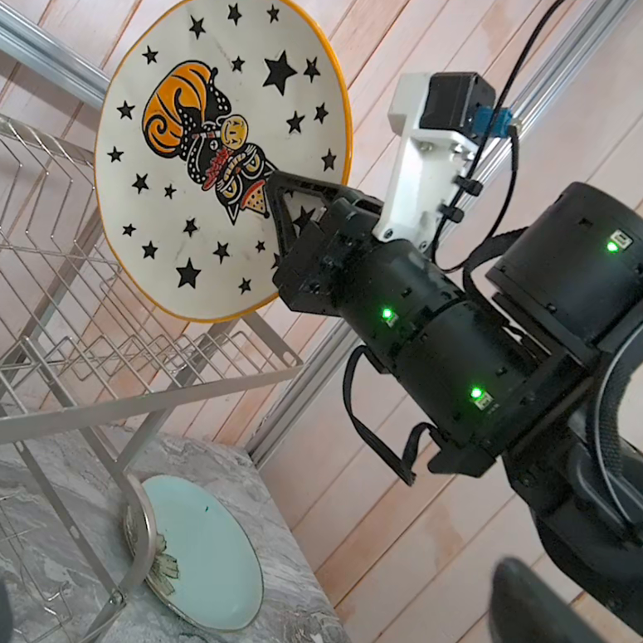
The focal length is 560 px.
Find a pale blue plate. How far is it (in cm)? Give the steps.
Location: (207, 579)
Edge pixels: (201, 487), (207, 628)
Apparent span = sqrt((207 - 201)^2 + (628 - 487)^2) = 141 px
True span ≈ 16.5 cm
Depth = focal length * true span / apparent span = 560 * 16.5 / 141 = 65.5 cm
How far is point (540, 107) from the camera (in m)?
0.820
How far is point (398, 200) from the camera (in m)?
0.291
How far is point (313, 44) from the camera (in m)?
0.351
